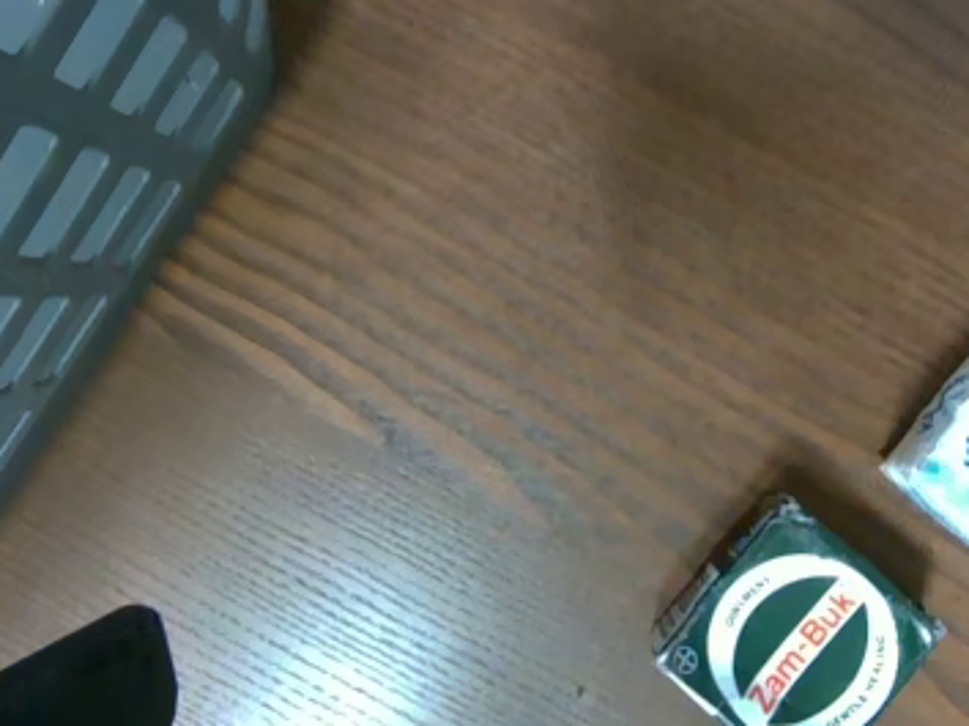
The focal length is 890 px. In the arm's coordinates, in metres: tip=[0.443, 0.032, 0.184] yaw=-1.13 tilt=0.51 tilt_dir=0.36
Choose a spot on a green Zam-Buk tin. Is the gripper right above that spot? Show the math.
Green Zam-Buk tin: pixel (792, 636)
Where the gripper would land: (565, 482)
Gap right in the picture ≈ 0.068 m
Gap up in the picture ≈ -0.042 m
Picture right, in the arm's axes = (cos(yaw), sin(yaw)) = (cos(-1.13), sin(-1.13)) = (0.427, -0.904)
Picture up, in the arm's axes = (-sin(yaw), cos(yaw)) = (0.904, 0.427)
Move = gap right × picture right + gap up × picture up = 0.068 × (0.427, -0.904) + (-0.042) × (0.904, 0.427) = (-0.009, -0.079) m
Goal = tip + move = (0.443, 0.032) + (-0.009, -0.079) = (0.434, -0.047) m
Length of the move = √((-0.009)² + (-0.079)²) = 0.080 m
Lined up (within 0.02 m)? 0.080 ≥ 0.02, so no
